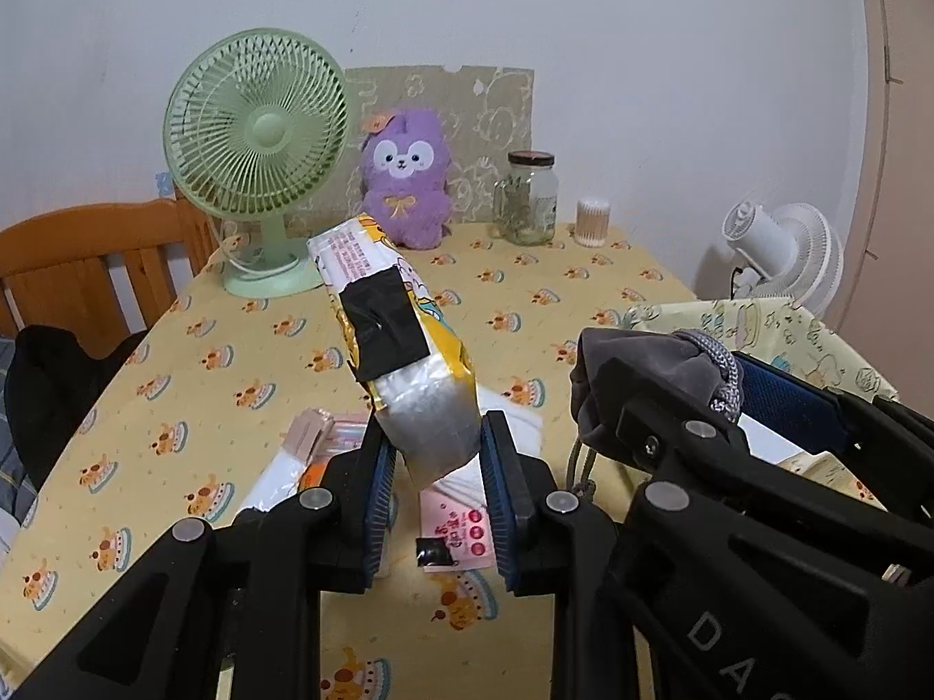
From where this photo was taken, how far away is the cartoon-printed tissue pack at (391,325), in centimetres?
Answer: Approximately 10.1 cm.
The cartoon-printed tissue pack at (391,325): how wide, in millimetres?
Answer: I'd say 25 mm.
